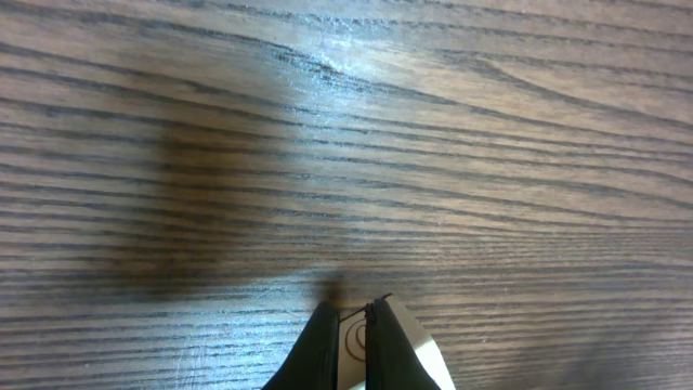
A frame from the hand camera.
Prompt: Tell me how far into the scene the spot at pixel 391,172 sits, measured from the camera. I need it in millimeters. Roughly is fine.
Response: 114 mm

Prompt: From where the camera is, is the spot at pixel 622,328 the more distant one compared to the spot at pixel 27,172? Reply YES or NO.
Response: YES

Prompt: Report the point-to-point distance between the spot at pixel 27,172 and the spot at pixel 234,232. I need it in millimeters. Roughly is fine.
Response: 53 mm

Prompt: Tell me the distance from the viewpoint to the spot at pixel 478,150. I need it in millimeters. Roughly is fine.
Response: 121 mm

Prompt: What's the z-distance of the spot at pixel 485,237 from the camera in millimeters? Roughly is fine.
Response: 129 mm

